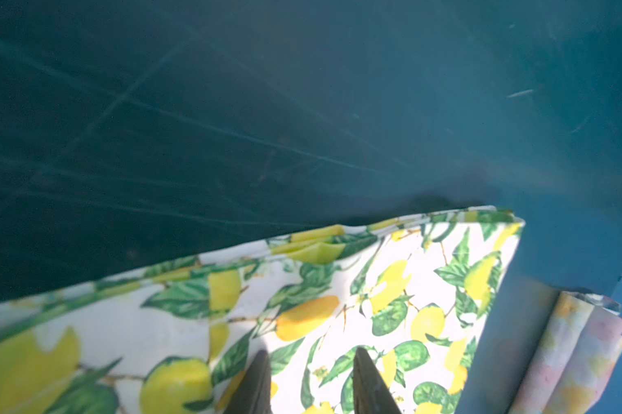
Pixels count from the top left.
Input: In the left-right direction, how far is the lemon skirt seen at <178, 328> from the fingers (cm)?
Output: The horizontal offset in the image from the tool tip to the lemon skirt seen at <178, 328> is 3.4 cm left.
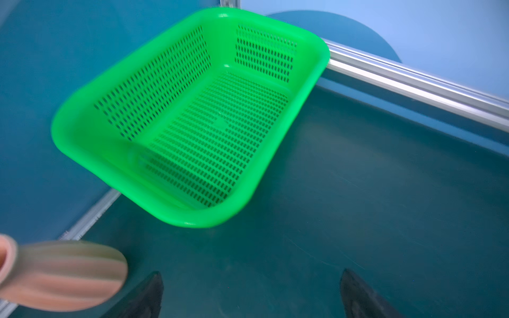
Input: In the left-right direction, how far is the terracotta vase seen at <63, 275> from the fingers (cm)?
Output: The horizontal offset in the image from the tool tip to the terracotta vase seen at <63, 275> is 16.8 cm left.
